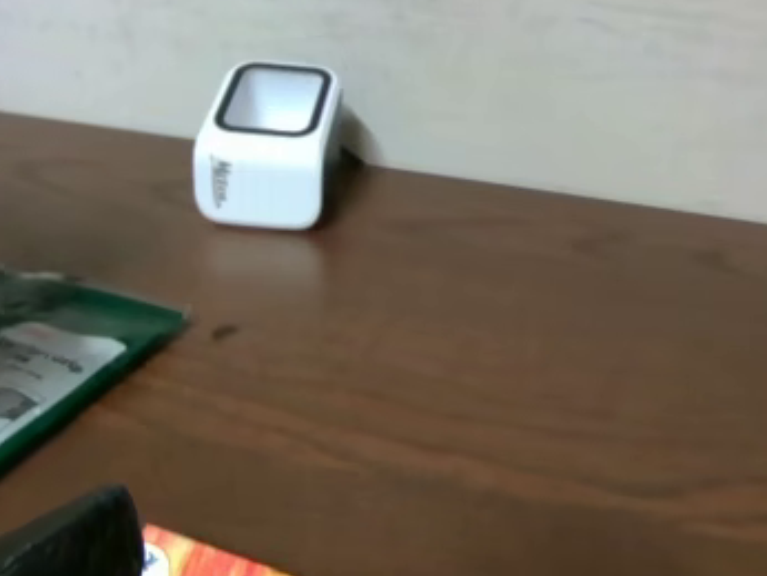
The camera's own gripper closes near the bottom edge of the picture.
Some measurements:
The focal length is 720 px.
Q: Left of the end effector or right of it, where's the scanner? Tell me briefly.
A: Should be left.
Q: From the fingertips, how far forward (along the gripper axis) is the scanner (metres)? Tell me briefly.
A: 0.406 m.
